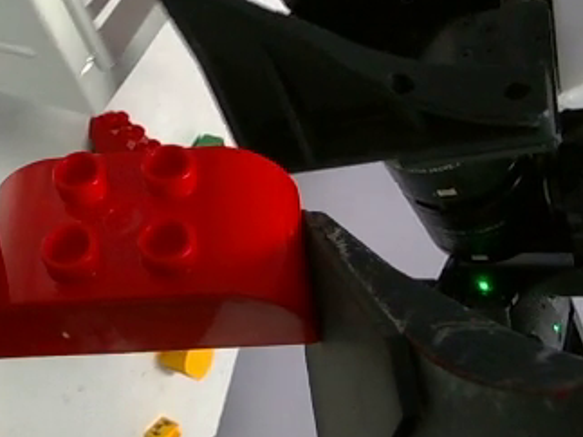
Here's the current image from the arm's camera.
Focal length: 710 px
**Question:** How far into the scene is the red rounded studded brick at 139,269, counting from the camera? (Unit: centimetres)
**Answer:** 11.3 cm.

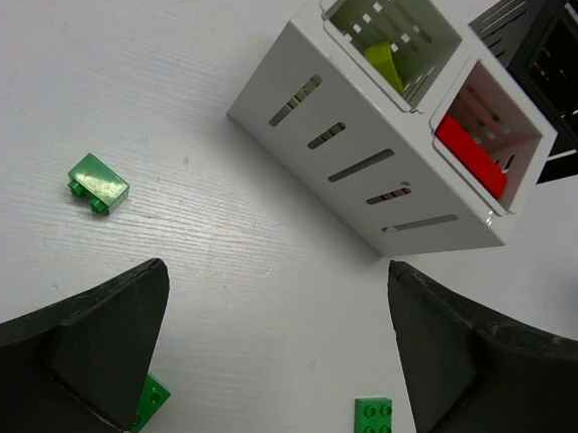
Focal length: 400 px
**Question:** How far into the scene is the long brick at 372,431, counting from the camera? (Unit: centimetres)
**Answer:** 31.9 cm.

